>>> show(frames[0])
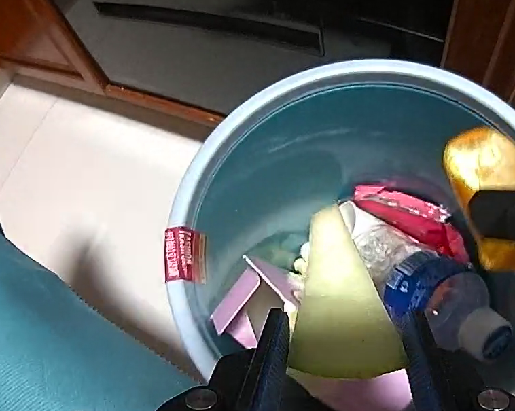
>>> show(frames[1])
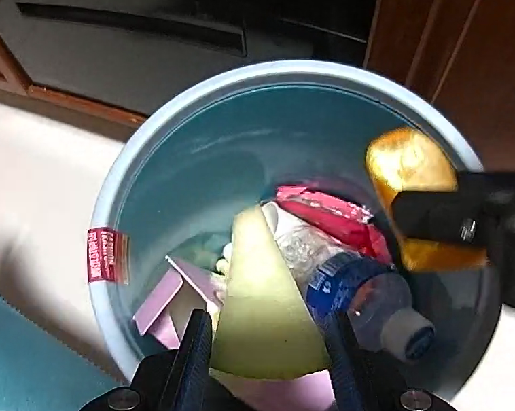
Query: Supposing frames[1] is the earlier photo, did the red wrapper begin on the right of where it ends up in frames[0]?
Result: No.
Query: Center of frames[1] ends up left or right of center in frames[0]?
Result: Right.
